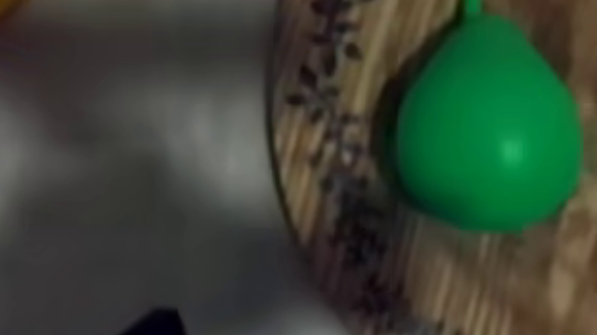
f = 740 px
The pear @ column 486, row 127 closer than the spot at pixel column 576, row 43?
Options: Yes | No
Yes

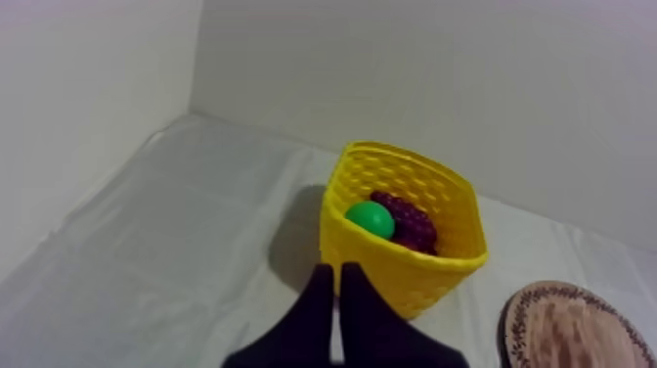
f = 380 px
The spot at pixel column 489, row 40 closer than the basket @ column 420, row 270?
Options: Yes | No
No

